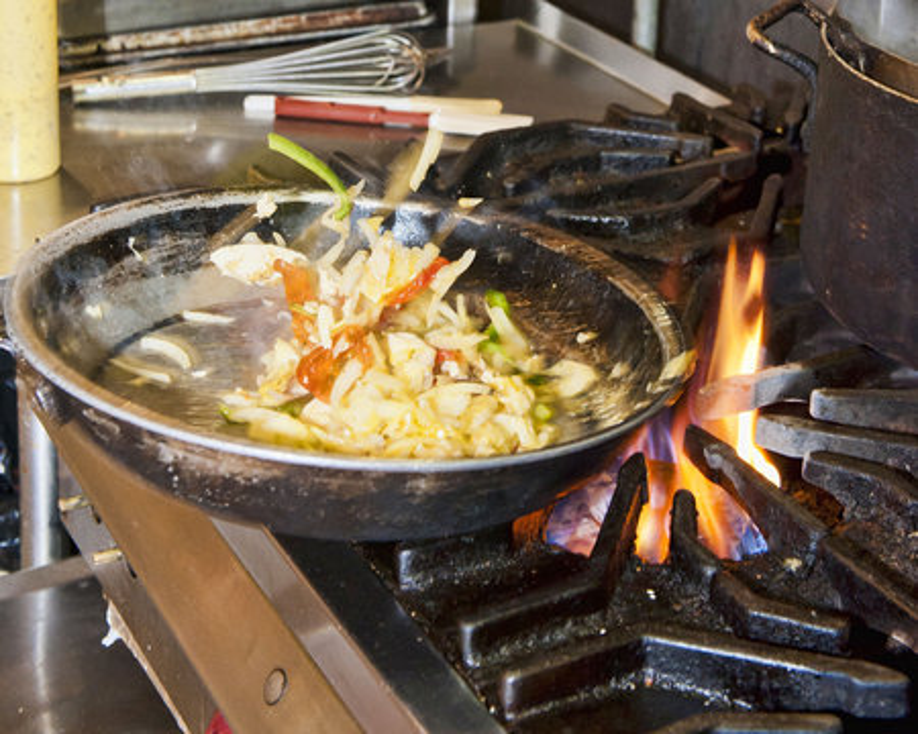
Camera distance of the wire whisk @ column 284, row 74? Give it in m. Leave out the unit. 1.59
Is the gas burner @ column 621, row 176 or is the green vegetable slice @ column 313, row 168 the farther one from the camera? gas burner
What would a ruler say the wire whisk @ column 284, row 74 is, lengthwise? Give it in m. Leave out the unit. 0.26
